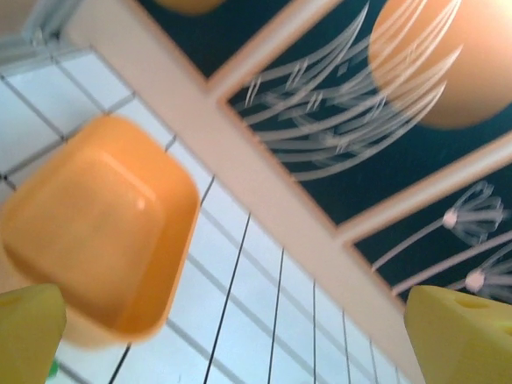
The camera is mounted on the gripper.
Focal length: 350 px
How far laterally do the gripper fingers have to travel to be aligned with the orange container near (100, 226)? 146 millimeters left
What forward advance puts the fingertips level with the orange container near (100, 226)? about 248 millimeters
